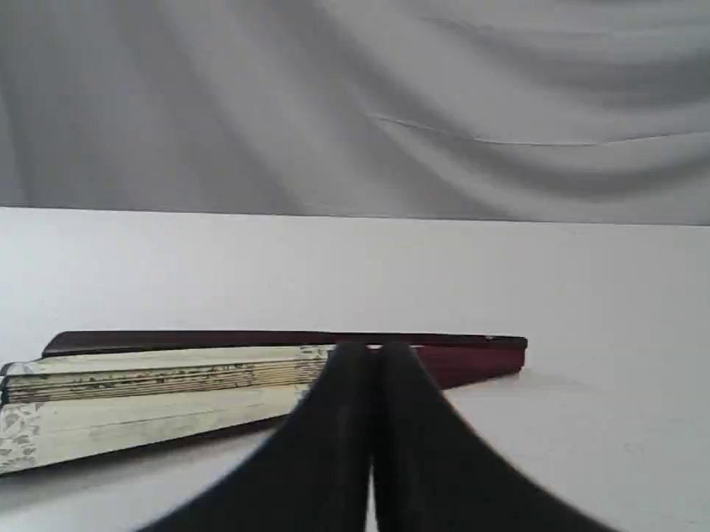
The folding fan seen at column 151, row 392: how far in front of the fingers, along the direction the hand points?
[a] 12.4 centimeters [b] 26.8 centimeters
b
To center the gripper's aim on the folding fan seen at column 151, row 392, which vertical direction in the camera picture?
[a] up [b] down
b
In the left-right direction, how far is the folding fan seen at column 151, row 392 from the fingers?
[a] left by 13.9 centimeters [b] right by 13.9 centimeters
a
